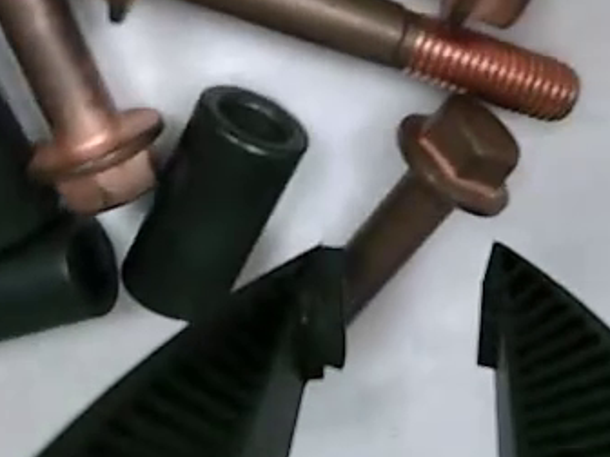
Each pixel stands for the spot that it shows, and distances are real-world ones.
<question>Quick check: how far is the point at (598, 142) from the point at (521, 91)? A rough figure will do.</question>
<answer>About 0.02 meters apart.</answer>
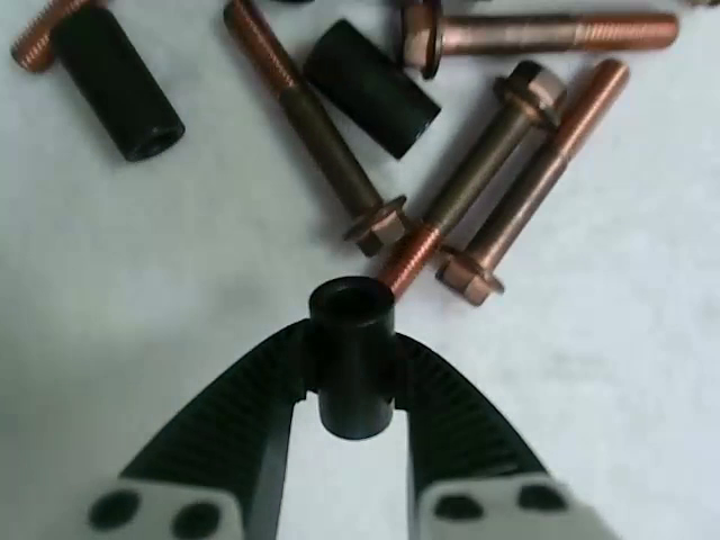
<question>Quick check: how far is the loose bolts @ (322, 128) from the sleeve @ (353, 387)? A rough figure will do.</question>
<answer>About 0.07 meters apart.</answer>
